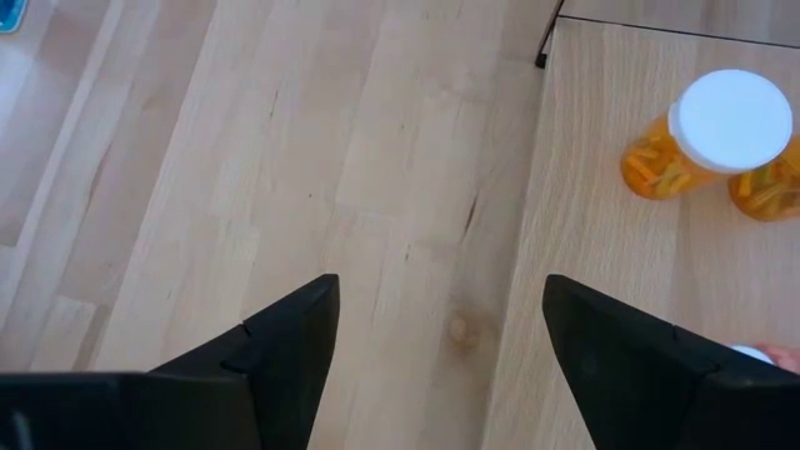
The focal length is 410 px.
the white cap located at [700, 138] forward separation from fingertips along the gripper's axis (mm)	78
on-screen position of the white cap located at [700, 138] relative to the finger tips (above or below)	above
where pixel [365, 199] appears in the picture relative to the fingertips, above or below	above
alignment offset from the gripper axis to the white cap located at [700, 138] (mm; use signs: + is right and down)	117, -33
